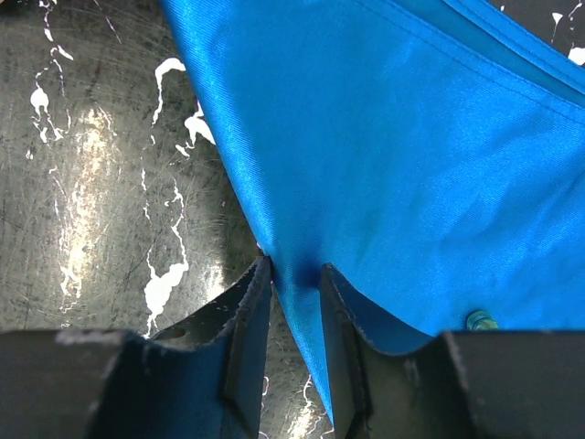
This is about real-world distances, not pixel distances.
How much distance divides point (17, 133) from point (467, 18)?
0.557 feet

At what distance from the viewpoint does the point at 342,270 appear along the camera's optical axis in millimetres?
152

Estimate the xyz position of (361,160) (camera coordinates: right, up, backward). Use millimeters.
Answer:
(25, 24, -139)

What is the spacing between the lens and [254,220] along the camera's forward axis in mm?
140

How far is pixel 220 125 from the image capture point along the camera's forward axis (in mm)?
127

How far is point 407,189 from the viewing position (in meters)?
0.144

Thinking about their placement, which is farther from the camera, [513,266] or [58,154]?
[513,266]

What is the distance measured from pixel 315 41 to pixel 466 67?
0.190 feet

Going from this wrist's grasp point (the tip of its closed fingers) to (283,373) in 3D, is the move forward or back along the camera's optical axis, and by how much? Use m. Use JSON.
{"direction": "forward", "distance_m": 0.023}

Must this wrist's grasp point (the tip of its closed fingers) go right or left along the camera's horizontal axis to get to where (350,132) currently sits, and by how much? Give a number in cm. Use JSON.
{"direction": "right", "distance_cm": 2.2}

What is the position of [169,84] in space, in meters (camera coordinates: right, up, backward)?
(-0.046, 0.050, -0.129)

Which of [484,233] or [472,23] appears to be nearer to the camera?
[472,23]

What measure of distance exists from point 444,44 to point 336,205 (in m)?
0.071

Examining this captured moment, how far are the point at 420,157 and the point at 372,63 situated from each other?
4.0cm

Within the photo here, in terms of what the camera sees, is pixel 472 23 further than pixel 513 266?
No

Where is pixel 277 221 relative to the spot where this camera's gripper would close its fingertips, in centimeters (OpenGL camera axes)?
(-0.6, 2.0, 0.9)

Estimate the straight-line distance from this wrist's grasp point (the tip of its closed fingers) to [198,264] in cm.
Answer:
4.0

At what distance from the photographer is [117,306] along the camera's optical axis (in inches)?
6.08

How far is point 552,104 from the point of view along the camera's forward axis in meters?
0.140

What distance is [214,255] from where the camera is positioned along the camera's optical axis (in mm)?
151

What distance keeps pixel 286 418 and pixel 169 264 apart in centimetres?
10.0

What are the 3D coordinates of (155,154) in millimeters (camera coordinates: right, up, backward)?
(-54, 26, -136)

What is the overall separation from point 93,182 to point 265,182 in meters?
0.067

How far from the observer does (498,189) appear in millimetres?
147

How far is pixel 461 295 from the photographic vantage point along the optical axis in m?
0.164
